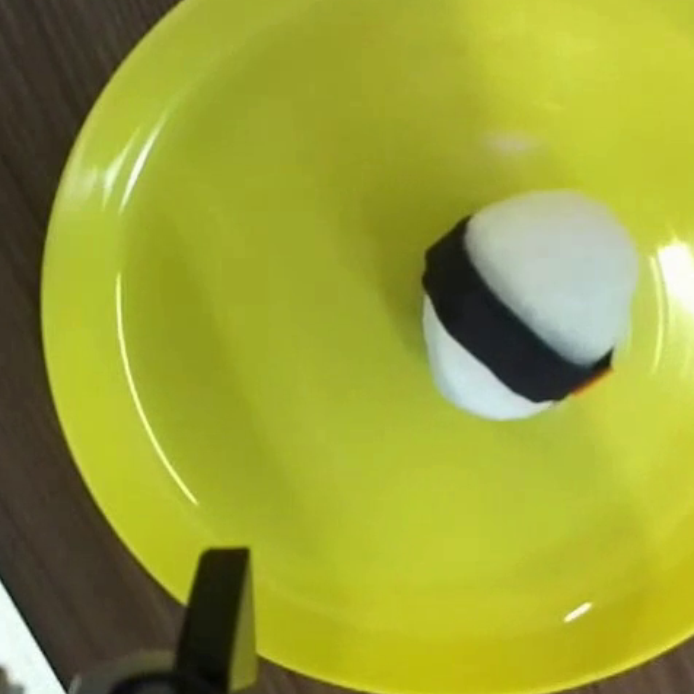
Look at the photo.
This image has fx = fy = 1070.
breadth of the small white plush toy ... 5.1 centimetres.
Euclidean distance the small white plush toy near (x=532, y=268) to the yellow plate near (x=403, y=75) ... 5.2 centimetres.
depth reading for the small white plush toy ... 23.3 centimetres.
